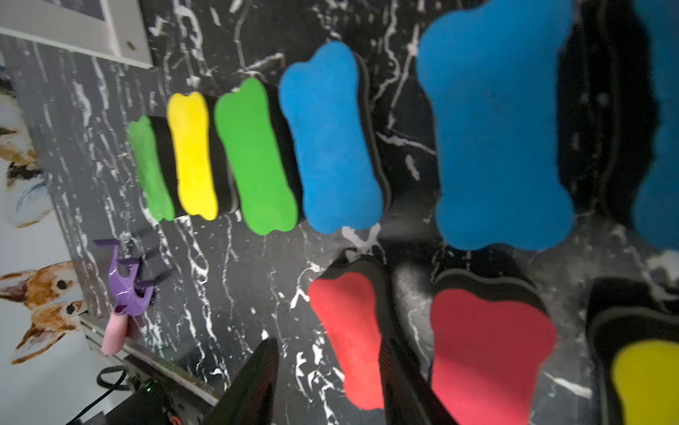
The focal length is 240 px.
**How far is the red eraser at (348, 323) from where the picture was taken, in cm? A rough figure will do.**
12

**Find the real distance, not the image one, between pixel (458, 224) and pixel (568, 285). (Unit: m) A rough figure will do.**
0.05

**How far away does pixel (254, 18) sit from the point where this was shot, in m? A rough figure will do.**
0.13

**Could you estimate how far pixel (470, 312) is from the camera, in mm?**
89

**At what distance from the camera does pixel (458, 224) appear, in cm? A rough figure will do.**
8

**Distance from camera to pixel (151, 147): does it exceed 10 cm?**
yes

